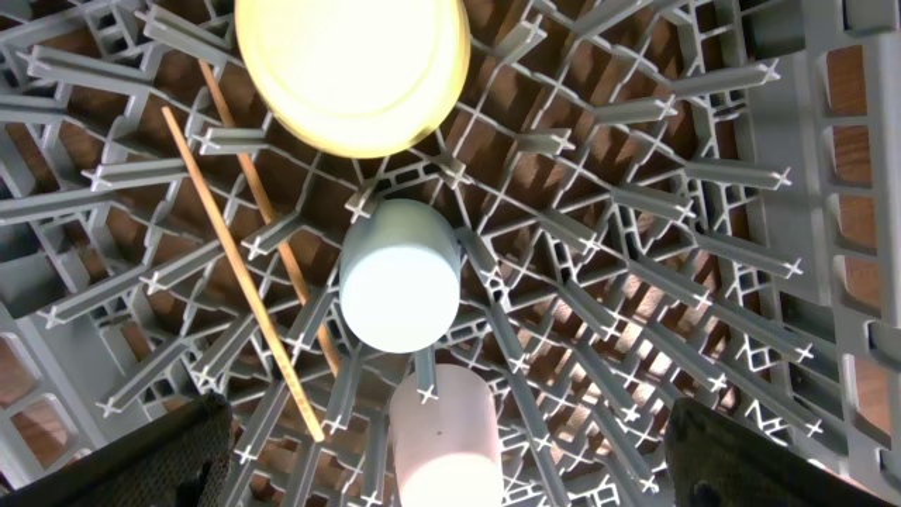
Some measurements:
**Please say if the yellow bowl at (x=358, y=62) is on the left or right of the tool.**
Left.

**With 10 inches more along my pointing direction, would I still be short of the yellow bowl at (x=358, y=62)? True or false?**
False.

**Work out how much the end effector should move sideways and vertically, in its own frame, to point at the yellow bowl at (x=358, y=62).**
Left by 1.6 inches, then up by 2.5 inches.

